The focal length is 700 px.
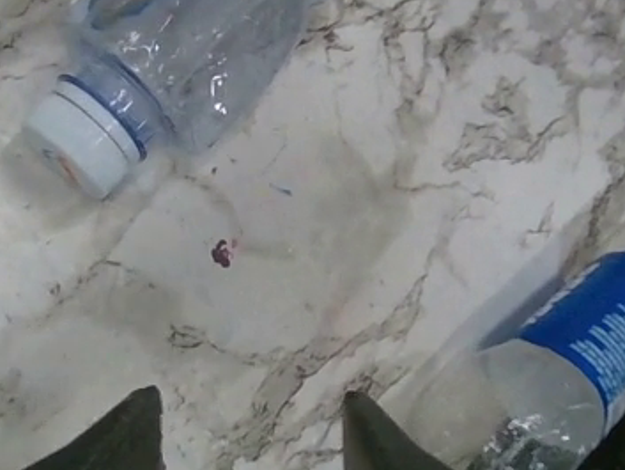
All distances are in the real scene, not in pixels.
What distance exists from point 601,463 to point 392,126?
19.4 cm

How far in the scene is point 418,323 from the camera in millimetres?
297

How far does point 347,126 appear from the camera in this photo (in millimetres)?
291

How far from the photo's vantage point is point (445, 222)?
1.031ft

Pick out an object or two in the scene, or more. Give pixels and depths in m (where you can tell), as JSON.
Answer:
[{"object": "clear bottle", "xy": [206, 9]}, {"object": "blue-labelled bottle", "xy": [595, 355], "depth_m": 0.278}]

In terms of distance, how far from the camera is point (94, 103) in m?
0.205

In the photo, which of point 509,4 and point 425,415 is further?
point 509,4

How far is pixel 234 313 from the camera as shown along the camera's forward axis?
249 mm

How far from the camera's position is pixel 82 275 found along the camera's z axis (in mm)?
221

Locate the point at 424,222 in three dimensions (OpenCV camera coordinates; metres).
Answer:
(0.048, -0.005, 0.307)

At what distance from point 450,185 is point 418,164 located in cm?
2.0

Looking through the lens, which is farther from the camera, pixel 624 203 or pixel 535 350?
pixel 624 203

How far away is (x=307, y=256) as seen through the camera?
10.65 inches

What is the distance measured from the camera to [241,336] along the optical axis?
249mm

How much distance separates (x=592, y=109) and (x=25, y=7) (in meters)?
0.291

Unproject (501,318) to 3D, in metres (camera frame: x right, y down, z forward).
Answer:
(0.088, 0.039, 0.326)

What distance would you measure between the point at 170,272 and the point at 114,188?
3.3 cm

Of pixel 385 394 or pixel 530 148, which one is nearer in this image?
pixel 385 394
